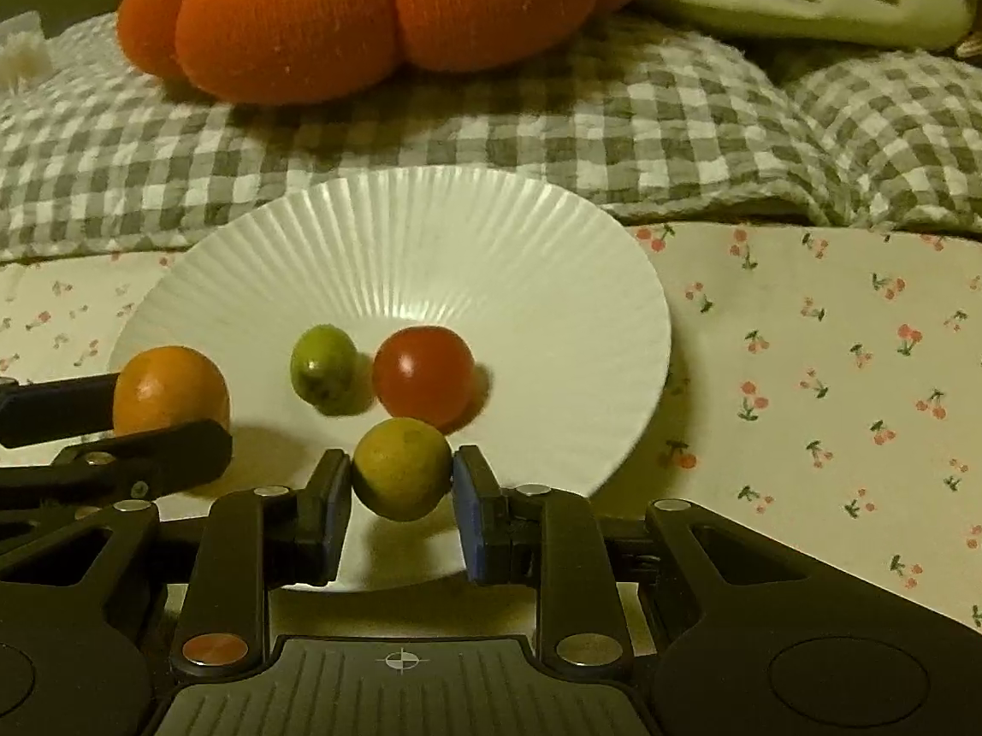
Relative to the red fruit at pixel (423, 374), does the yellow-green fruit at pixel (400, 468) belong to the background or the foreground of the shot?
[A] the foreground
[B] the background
[A]
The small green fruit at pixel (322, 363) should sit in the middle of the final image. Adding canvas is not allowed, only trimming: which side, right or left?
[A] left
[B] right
[B]
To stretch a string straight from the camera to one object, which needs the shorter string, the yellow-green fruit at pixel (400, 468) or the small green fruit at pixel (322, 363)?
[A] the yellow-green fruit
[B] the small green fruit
[A]
